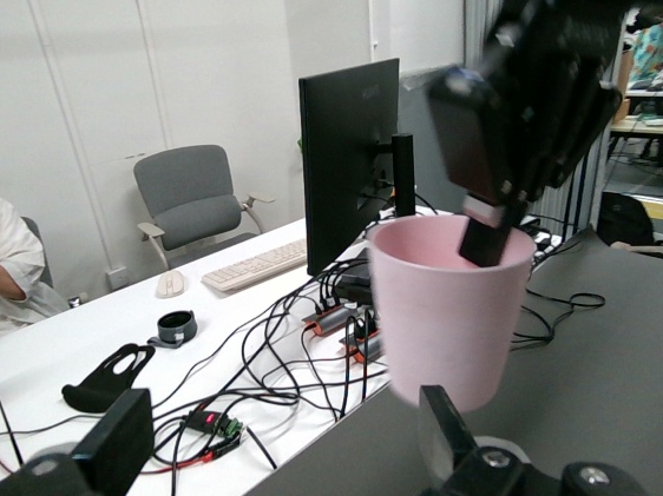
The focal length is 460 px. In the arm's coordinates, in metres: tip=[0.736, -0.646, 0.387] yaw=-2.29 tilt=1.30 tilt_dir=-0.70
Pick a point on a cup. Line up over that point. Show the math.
Cup: at (447, 309)
Spot straight below the gripper: below the picture
Gap right in the picture: about 0.091 m
Gap up in the picture: about 0.122 m
Picture right, in the arm's axes = (cos(yaw), sin(yaw)) = (cos(-2.29), sin(-2.29)) = (-0.659, -0.752)
Picture up, in the arm's axes = (-sin(yaw), cos(yaw)) = (0.752, -0.659)
Move = gap right * picture right + gap up * picture up = 0.091 * (-0.659, -0.752) + 0.122 * (0.752, -0.659) = (0.032, -0.149) m
Goal = tip + move = (0.736, -0.646) + (0.032, -0.149) = (0.768, -0.795) m
Distance to move = sqrt(0.032^2 + (-0.149)^2) = 0.152 m
Lined up to begin with (within 0.02 m)? 0.152 >= 0.02, so no
